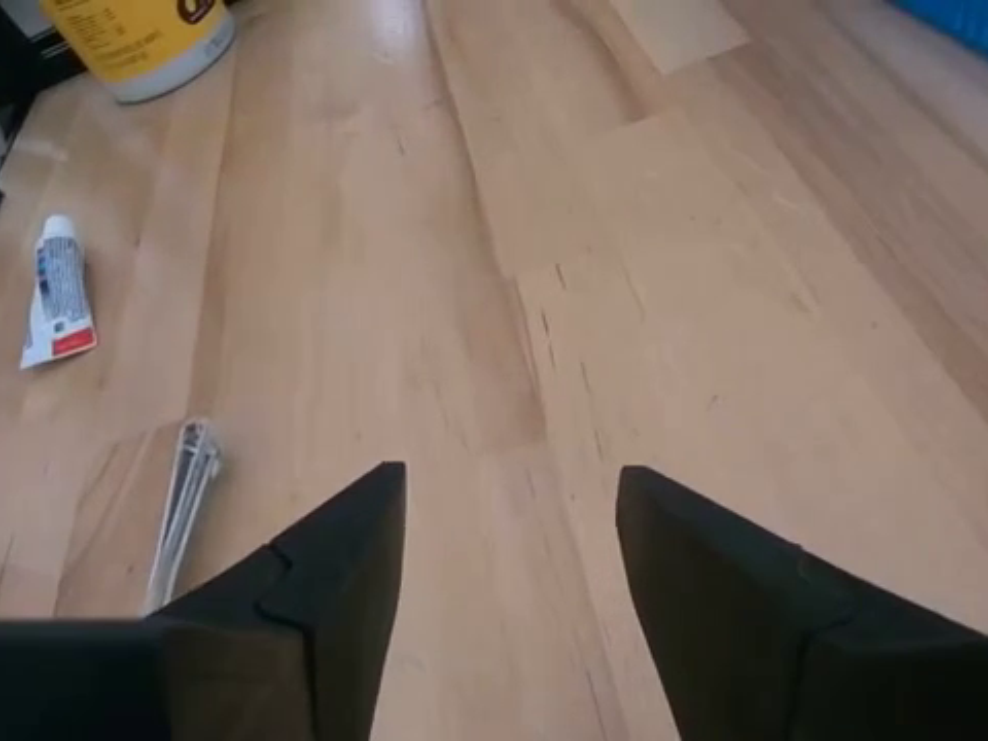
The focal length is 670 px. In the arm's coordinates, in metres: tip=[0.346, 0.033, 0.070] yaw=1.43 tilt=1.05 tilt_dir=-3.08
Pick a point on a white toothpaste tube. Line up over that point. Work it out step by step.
White toothpaste tube: pixel (62, 332)
Going straight down, the gripper lands at: (609, 638)
Error right in the image ≈ -0.241 m
Error up in the image ≈ 0.161 m
Image right, in the arm's axes = (cos(yaw), sin(yaw)) = (cos(1.43), sin(1.43)) = (0.140, 0.990)
Image up, in the arm's axes = (-sin(yaw), cos(yaw)) = (-0.990, 0.140)
Move = error right × image right + error up × image up = -0.241 × (0.140, 0.990) + 0.161 × (-0.990, 0.140) = (-0.193, -0.216) m
Goal = tip + move = (0.346, 0.033) + (-0.193, -0.216) = (0.153, -0.183) m
Length of the move = √((-0.193)² + (-0.216)²) = 0.290 m
Lined up before the move (within 0.02 m)? 0.290 ≥ 0.02, so no
